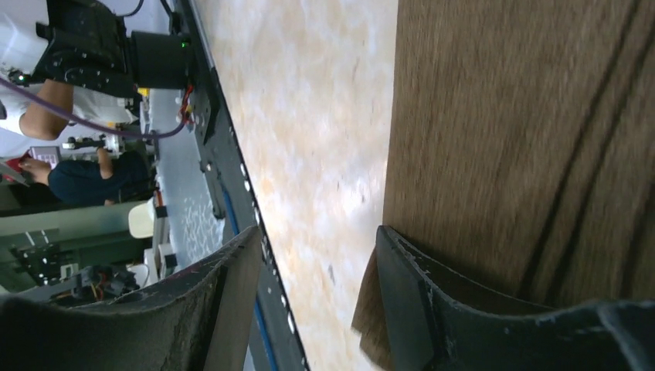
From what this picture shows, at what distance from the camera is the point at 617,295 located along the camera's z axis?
0.082 meters

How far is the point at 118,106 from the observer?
4.669 feet

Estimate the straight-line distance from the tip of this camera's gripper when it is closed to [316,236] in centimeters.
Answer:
6.5

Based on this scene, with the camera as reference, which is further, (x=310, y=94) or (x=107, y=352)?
(x=310, y=94)

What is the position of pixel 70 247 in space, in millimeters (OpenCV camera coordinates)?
(-3371, 785, 4325)

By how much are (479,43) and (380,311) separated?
0.116 meters

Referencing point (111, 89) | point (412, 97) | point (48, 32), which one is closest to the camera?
point (412, 97)

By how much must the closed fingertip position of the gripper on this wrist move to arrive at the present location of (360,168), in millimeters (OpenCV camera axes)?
(20, -30, 17)

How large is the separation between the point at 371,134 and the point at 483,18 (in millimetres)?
67

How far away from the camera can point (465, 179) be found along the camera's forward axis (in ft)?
0.372

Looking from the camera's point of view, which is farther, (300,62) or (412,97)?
(300,62)

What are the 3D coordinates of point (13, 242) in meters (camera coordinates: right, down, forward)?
(-3.622, 0.628, 3.804)

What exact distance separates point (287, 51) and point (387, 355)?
0.602ft

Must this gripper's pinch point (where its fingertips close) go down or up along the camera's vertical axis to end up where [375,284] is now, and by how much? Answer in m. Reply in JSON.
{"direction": "down", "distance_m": 0.025}

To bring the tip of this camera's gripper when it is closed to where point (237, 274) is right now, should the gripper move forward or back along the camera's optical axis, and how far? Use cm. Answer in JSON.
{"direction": "back", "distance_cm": 4.5}

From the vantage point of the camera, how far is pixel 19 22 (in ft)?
0.897

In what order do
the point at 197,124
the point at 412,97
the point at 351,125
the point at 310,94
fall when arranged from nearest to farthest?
the point at 412,97 → the point at 351,125 → the point at 310,94 → the point at 197,124

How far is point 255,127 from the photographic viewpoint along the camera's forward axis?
278 millimetres

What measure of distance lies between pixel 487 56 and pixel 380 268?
0.086 meters

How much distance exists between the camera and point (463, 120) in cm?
11.2

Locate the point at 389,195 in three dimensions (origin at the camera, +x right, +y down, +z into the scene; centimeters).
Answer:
(2.6, 0.3, 14.2)

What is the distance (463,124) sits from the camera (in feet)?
0.367

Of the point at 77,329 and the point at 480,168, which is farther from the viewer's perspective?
the point at 480,168

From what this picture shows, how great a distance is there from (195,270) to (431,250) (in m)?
0.084

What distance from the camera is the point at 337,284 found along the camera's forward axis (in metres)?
0.198

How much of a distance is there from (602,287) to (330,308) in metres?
0.151

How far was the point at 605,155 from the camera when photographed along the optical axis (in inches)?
3.22
